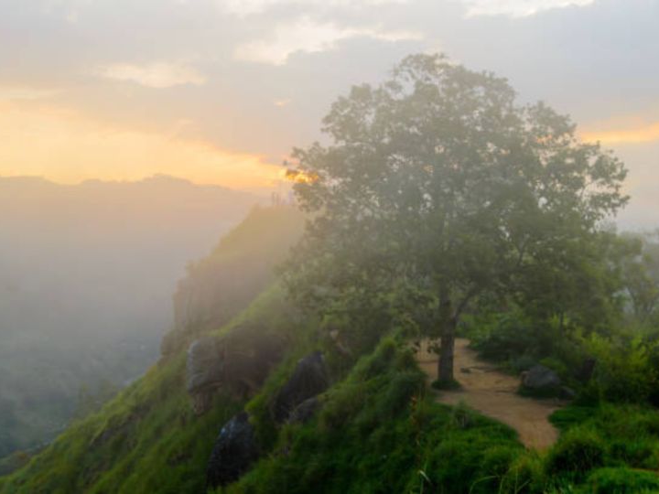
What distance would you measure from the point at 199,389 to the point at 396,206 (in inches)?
577

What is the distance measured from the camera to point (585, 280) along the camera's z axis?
15875 mm

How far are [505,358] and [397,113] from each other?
9718mm

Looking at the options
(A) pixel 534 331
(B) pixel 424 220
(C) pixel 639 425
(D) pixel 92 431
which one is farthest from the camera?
(D) pixel 92 431

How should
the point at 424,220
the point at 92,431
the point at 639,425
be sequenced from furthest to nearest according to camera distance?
the point at 92,431 > the point at 424,220 > the point at 639,425

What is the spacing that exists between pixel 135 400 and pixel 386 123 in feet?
84.3

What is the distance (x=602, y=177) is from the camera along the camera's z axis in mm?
16088

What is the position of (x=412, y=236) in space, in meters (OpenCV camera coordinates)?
(2.20, -0.28, 15.47)

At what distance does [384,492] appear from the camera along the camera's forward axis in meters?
13.0

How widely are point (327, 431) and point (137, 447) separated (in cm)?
1571

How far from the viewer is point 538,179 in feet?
52.1

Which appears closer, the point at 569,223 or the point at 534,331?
the point at 569,223

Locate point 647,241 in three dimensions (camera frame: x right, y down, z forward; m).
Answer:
(21.23, -0.40, 39.56)

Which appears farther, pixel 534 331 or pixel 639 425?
pixel 534 331

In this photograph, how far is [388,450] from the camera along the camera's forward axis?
46.7ft

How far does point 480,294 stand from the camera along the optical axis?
16859mm

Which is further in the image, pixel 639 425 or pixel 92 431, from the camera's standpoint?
pixel 92 431

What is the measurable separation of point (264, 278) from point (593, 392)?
30.3m

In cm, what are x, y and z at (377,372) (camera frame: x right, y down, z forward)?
(153, 401, 1847)

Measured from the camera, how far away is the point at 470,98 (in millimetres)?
15858

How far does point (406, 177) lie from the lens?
15621 mm

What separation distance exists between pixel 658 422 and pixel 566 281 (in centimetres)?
467

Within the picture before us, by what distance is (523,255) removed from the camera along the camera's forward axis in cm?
1634
